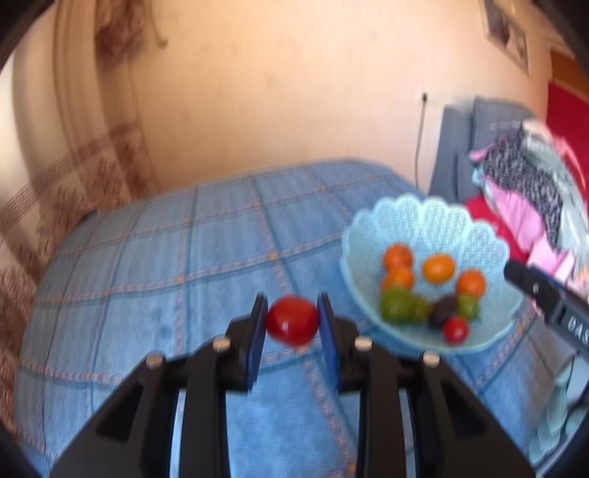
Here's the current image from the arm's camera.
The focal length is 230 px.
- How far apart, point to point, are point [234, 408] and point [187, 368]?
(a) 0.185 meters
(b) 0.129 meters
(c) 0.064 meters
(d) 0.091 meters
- b
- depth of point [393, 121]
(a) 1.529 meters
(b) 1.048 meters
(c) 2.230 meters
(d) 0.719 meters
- b
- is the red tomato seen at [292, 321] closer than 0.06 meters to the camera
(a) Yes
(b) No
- b
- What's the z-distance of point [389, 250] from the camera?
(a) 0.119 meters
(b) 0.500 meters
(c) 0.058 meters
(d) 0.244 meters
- d
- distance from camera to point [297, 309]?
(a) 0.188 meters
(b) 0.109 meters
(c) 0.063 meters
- b
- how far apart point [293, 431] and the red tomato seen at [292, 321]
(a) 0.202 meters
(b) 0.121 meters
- b
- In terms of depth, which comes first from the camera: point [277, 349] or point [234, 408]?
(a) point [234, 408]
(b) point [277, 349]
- a
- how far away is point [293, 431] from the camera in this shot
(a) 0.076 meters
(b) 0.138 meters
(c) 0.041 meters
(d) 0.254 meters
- b
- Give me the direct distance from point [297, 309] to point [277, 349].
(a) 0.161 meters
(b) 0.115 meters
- b
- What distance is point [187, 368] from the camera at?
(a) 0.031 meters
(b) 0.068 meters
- b
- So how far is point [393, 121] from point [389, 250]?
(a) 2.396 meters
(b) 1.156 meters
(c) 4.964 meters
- b
